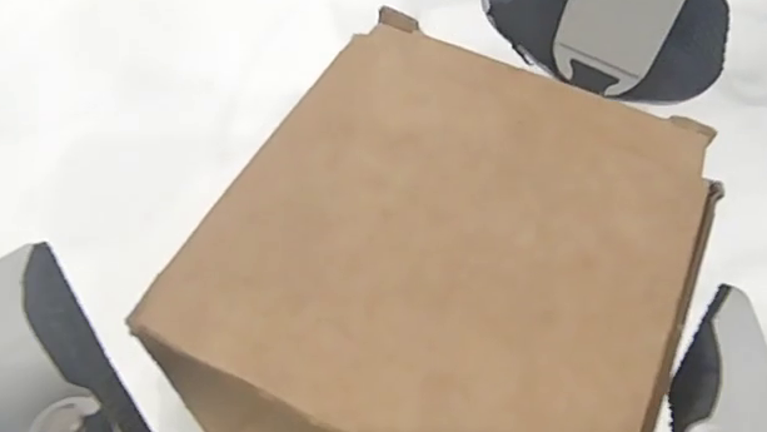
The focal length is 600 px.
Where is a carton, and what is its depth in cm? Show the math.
Pixel: (442, 269)
Edge pixels: (208, 213), (665, 381)
Span in pixels = √((665 - 208)² + (381 - 213)²) = 487 px
True span ≈ 8.3 cm
Depth = focal length · true span / span in pixels = 600 · 8.3 / 487 = 10.2 cm
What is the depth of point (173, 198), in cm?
20.2
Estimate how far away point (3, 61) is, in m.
0.226
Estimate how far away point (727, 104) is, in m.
0.249
